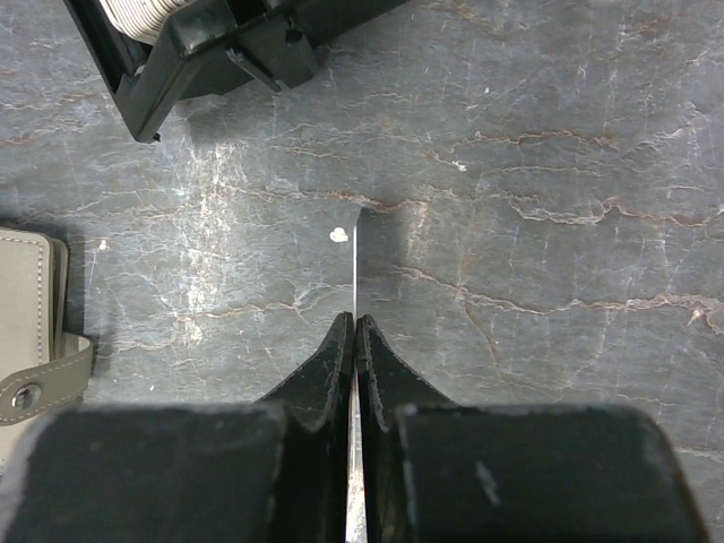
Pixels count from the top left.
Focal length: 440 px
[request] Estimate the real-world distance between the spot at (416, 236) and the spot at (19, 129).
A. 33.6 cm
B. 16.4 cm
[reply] B
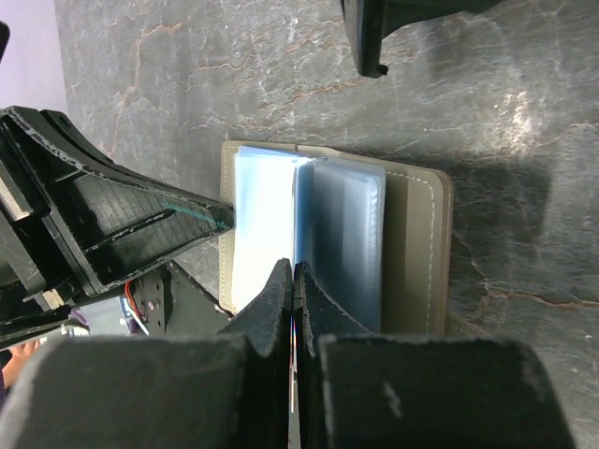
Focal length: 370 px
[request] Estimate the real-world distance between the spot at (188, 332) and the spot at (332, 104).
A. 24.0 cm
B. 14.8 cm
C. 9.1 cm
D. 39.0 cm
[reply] A
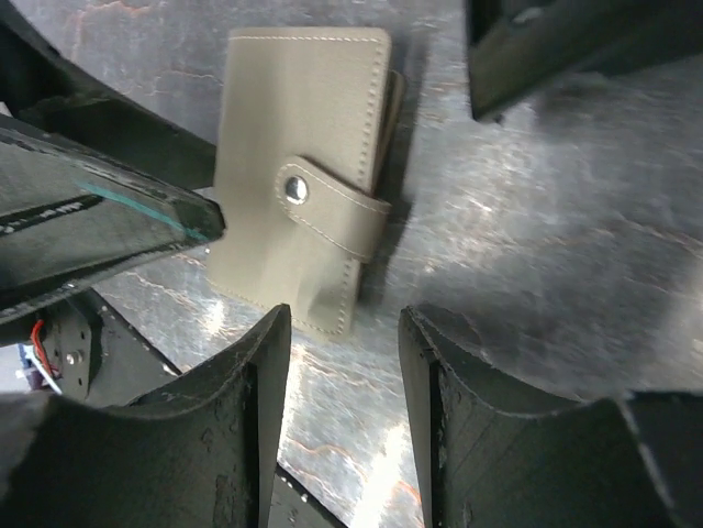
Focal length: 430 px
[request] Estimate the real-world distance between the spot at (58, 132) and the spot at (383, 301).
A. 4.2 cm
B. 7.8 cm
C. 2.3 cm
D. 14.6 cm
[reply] D
